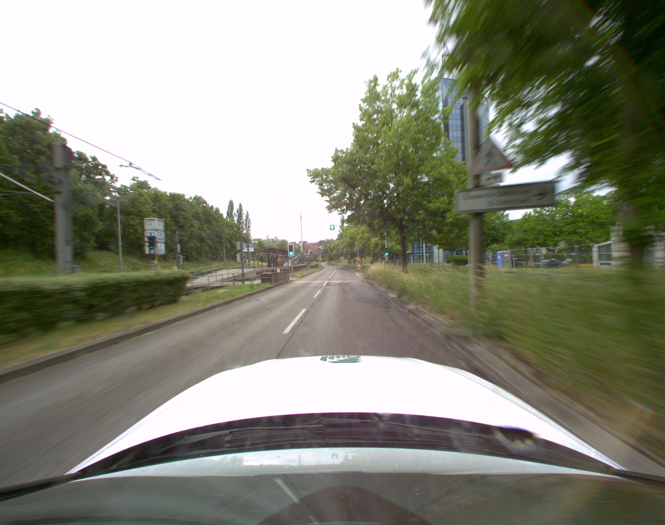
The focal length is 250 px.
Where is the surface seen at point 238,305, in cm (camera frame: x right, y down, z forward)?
(-386, 172, 970)

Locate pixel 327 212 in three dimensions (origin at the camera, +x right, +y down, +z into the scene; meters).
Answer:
(-0.54, -2.70, 14.10)

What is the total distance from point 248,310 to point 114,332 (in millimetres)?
3768

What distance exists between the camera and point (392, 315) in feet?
24.4

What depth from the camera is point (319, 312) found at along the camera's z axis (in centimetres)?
796

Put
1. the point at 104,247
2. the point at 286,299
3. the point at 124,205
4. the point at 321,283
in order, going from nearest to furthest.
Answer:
the point at 286,299, the point at 321,283, the point at 124,205, the point at 104,247

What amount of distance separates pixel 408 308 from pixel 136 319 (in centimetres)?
760

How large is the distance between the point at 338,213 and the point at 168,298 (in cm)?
953

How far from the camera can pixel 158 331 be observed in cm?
589

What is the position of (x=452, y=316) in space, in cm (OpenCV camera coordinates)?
(259, 122, 559)

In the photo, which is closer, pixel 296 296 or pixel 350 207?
pixel 296 296

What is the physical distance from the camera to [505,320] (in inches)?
134

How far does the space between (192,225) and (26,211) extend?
31586 millimetres

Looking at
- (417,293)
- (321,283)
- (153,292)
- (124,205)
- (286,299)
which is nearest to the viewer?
(417,293)

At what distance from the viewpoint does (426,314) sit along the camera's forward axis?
660 centimetres

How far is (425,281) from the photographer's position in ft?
27.9

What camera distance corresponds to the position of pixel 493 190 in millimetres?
5055

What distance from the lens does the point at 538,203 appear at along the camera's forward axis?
478 centimetres

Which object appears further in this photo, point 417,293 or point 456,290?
point 417,293

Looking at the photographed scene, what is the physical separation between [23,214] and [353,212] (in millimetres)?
33855

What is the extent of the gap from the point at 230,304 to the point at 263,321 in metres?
3.98

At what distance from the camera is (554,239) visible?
3426 centimetres

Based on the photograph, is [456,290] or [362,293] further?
[362,293]
